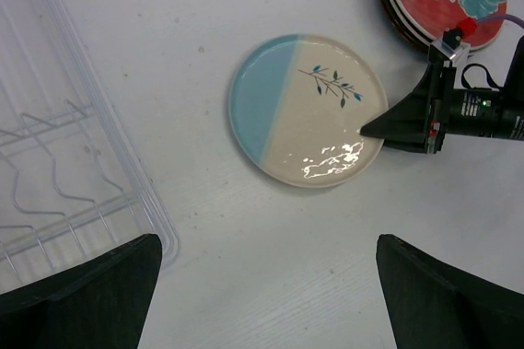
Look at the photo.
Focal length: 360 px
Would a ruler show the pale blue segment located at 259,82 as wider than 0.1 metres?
no
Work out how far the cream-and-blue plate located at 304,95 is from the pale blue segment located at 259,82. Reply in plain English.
roughly 0.064 metres
